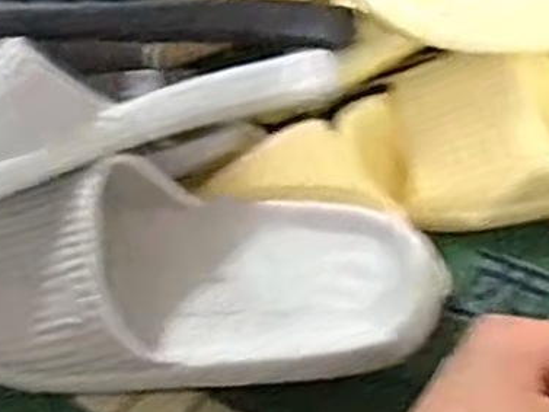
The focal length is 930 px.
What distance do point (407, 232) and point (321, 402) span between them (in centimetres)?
9.9

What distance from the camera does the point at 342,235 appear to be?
0.479 metres

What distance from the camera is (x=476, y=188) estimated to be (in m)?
0.544

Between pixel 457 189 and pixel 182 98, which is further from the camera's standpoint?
pixel 457 189

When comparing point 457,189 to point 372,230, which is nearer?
point 372,230

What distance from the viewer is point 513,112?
536 mm

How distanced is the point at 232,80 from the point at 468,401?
0.693 ft

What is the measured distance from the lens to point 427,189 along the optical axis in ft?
1.811

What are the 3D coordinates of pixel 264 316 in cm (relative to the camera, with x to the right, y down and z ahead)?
(-0.5, 5.7, 48.2)

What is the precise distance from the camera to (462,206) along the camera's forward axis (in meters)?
0.548

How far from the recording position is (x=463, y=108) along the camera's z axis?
1.826ft

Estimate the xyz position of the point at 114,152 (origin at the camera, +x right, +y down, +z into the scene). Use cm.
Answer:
(-8.1, -2.7, 48.1)

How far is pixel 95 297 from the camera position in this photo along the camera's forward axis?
0.467 meters

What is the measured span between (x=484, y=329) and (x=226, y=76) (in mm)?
192

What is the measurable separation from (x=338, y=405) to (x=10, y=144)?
8.38 inches

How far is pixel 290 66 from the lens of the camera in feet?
1.637

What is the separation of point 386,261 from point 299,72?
11.3 cm

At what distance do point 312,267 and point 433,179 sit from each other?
0.372 ft

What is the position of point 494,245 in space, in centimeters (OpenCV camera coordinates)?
(13.2, 2.4, 55.3)

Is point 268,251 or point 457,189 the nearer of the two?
point 268,251

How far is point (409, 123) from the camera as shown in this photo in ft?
1.870
